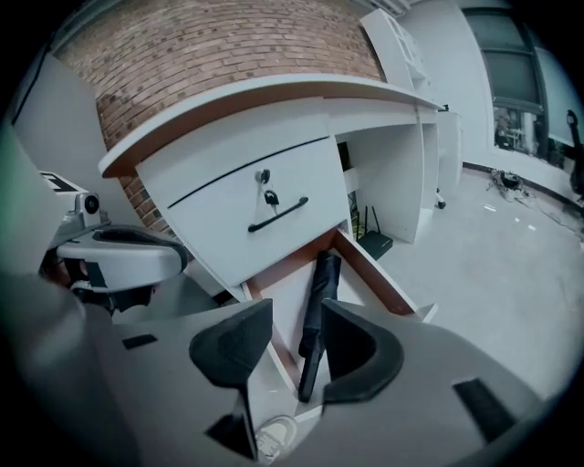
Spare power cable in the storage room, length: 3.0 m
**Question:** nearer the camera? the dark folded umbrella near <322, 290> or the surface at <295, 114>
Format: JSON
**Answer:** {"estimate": "surface at <295, 114>"}

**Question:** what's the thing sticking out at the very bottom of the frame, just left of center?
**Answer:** a light-coloured shoe

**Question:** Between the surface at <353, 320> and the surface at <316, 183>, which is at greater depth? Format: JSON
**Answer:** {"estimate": "surface at <316, 183>"}

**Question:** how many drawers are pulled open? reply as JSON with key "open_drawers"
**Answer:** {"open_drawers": 1}

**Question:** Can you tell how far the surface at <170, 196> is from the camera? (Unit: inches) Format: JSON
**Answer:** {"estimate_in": 6}

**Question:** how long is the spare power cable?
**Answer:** 3.0 m

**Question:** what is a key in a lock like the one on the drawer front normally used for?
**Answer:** locking and unlocking the drawer

